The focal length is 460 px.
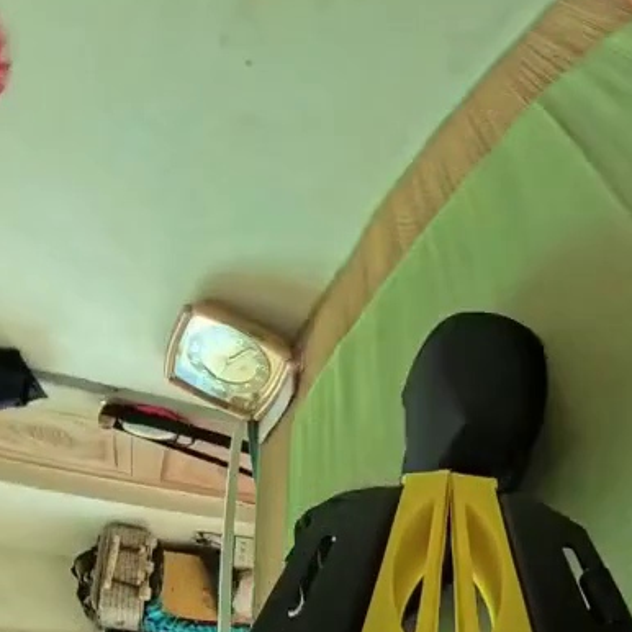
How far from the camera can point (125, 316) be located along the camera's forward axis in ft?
4.507

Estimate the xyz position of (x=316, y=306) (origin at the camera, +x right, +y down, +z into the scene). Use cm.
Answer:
(0.1, -2.5, 131.3)

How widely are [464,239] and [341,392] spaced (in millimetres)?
420

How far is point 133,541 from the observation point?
2.318 m

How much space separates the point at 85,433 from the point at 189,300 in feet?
3.179

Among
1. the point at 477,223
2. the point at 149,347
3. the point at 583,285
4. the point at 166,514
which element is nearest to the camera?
the point at 583,285

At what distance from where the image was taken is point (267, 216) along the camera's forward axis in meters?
1.138

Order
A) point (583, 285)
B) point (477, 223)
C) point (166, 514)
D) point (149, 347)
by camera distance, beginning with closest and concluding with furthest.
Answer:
point (583, 285)
point (477, 223)
point (149, 347)
point (166, 514)

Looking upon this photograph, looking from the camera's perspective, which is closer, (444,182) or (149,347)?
(444,182)

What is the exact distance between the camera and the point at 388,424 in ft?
2.355

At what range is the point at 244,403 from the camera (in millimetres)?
1493

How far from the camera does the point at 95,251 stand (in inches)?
47.92

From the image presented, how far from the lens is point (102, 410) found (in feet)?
5.303

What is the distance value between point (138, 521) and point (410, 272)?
224.8 centimetres

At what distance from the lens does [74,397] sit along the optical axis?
1624mm

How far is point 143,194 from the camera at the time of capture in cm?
110.7

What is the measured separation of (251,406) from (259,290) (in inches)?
16.24

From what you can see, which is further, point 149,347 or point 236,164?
point 149,347

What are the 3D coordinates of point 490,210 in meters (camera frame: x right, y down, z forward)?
(0.244, -0.167, 0.662)

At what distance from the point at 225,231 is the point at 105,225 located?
0.308 metres

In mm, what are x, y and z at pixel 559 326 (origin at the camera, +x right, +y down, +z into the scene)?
(248, -1, 441)

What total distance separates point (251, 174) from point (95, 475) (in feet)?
5.983

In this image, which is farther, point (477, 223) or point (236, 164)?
point (236, 164)
